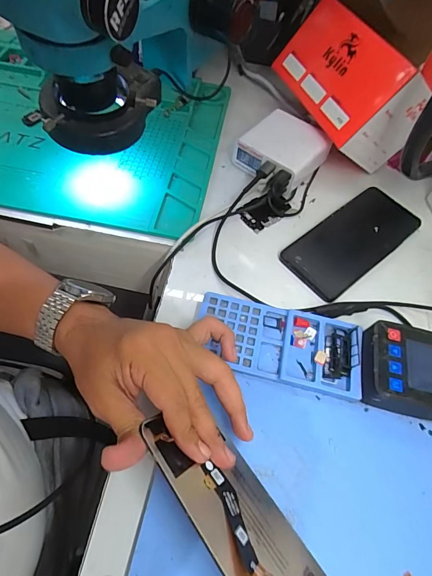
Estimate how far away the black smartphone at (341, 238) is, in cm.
39.7
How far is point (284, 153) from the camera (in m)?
0.418
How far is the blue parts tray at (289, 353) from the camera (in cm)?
32.0
